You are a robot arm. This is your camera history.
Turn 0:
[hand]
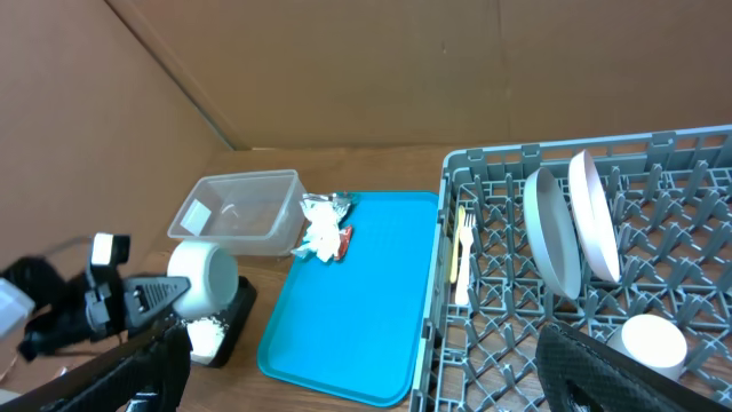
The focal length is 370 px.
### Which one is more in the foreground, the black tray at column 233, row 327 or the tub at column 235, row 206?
The black tray.

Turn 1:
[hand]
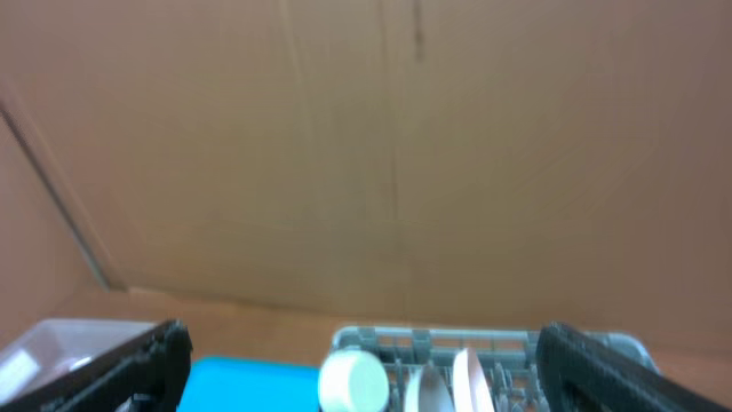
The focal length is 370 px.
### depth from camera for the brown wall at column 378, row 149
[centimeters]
Approx. 61.3 cm.

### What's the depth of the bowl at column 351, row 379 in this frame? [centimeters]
Approx. 54.3 cm.

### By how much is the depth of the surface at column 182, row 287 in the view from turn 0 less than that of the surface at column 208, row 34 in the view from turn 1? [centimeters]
10.3 cm.

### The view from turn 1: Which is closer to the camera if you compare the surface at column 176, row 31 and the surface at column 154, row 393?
The surface at column 154, row 393.

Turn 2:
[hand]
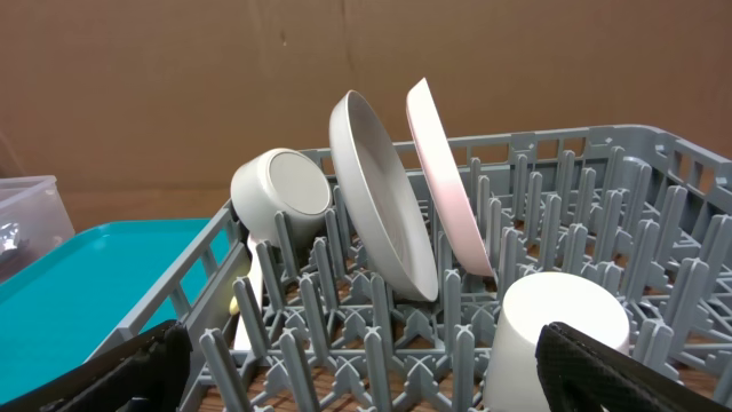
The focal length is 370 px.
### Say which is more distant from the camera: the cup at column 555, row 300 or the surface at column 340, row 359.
The surface at column 340, row 359.

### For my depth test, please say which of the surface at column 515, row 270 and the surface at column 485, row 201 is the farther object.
The surface at column 485, row 201.

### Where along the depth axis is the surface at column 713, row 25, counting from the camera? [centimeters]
Approx. 45.9 cm.

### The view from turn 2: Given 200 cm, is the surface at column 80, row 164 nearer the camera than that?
Yes.

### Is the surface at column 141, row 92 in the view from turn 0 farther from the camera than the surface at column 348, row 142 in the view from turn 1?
Yes.

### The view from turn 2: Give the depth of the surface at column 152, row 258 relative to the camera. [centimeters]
Approx. 50.0 cm.

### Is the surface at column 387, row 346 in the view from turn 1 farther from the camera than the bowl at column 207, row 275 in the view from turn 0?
Yes.

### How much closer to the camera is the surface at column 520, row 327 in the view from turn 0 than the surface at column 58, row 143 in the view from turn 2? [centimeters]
20.4 cm.

